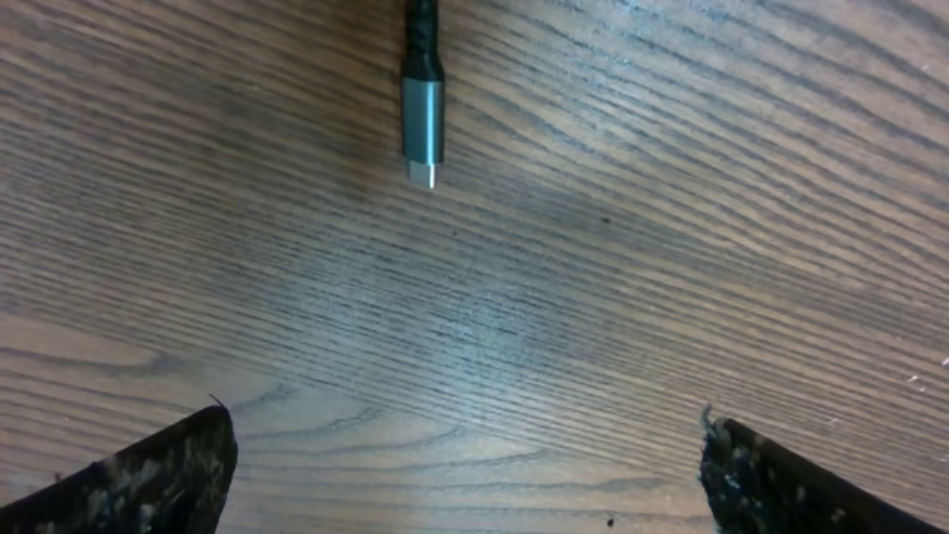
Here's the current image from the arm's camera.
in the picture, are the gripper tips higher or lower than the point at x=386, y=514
Higher.
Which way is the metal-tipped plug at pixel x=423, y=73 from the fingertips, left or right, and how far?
Left: 11 millimeters.
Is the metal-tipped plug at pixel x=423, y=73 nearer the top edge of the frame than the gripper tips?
Yes.
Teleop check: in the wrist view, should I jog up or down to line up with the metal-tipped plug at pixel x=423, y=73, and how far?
Up: 64 millimeters.
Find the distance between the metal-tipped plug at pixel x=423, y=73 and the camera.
112 millimeters.
